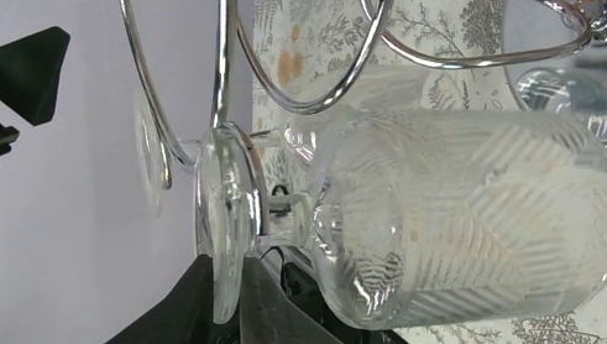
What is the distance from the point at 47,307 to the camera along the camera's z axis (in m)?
0.795

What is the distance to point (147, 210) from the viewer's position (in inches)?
32.70

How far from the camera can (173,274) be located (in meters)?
0.872

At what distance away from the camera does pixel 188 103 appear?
2.696 feet

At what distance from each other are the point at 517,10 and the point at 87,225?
66.5 cm

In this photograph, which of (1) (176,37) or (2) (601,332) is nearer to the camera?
(2) (601,332)

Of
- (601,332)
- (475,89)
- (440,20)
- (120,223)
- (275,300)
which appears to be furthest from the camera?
(120,223)

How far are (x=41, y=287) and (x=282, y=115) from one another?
46.4cm

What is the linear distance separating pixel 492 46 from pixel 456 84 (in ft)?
0.135

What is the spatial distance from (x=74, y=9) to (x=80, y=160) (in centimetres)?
21.7

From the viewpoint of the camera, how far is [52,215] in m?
0.770

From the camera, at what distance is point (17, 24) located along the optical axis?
69.9cm

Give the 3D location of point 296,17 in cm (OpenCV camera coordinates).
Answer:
(-1.1, -18.6, 66.2)

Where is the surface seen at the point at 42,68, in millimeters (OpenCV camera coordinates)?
(-188, -75, 368)

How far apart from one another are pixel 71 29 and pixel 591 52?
0.656 meters

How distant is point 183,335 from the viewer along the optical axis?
0.085m

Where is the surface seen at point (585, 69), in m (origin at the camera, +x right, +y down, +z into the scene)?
(0.152, -0.055, 0.317)

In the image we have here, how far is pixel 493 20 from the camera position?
384 millimetres

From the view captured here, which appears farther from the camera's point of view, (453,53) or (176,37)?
(176,37)

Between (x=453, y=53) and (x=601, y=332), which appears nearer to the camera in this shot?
(x=601, y=332)

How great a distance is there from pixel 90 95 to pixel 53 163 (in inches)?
4.55

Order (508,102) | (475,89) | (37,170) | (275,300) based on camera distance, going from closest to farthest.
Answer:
1. (275,300)
2. (508,102)
3. (475,89)
4. (37,170)

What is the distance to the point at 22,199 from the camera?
747 mm
